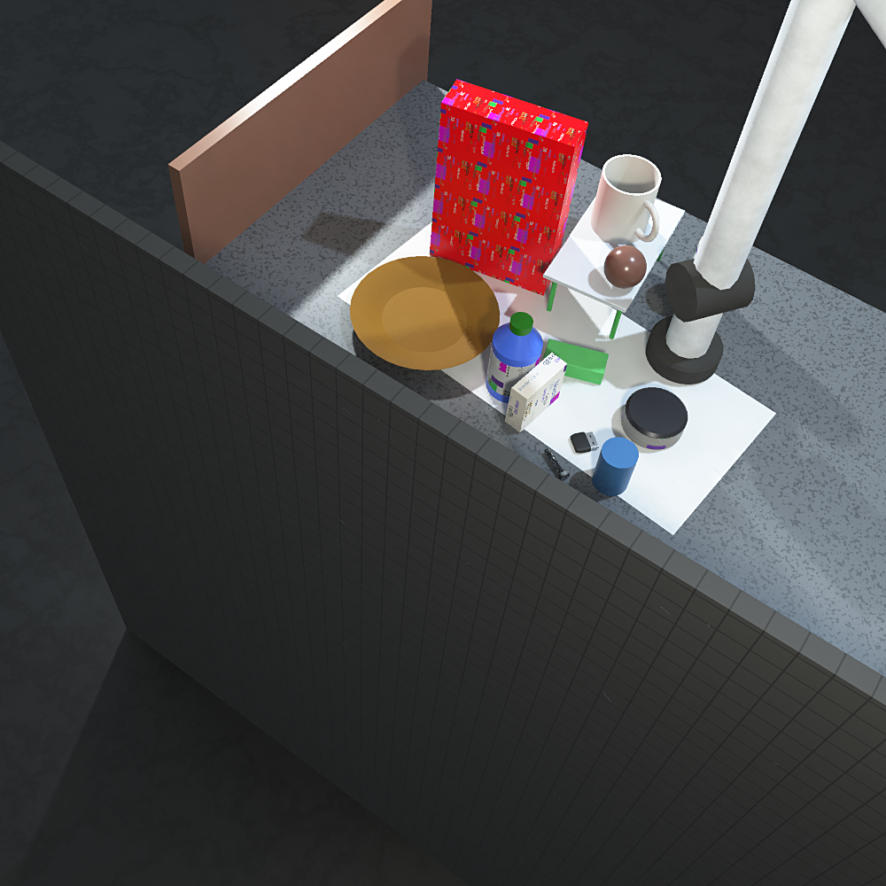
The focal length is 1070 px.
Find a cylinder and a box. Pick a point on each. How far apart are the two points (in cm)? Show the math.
Cylinder: at (615, 466), depth: about 134.8 cm
Box: at (503, 184), depth: about 145.6 cm
Gap in the image plane: about 40.3 cm
Depth gap = 145.6 - 134.8 = 10.8 cm
Straight-line distance = sqrt(gap in the image plane^2 + depth gap^2) = sqrt(40.3^2 + 10.8^2) = 41.7 cm
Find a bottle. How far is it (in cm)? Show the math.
Location: (512, 354)
Edges: (490, 353), (539, 361)
Size in the image = sqrt((539 - 490)^2 + (361 - 353)^2) = 50 px
Real size: about 6.5 cm
Distance = focal length * real size / size in the image = 1070 * 6.5 / 50 = 139.1 cm
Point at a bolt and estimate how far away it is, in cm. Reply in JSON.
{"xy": [557, 466], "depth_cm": 141.1}
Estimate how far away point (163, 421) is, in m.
1.203
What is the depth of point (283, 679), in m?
1.630
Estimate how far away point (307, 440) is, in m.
1.017
